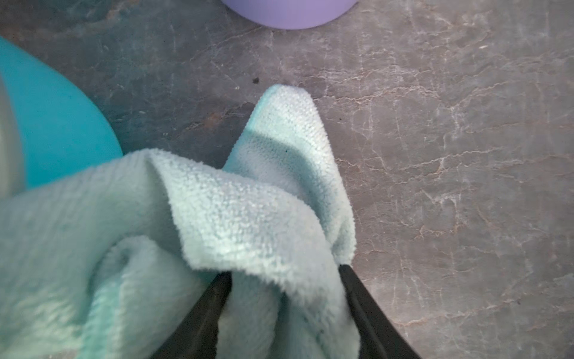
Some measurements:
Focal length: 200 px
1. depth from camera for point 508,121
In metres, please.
About 0.184 m
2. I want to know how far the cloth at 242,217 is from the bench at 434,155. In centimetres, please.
About 18.3 cm
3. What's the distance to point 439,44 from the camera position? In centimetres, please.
About 18.3 cm
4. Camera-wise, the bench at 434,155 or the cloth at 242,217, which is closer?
The cloth
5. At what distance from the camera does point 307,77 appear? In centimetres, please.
About 17.1 cm
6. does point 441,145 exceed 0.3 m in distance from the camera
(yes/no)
No
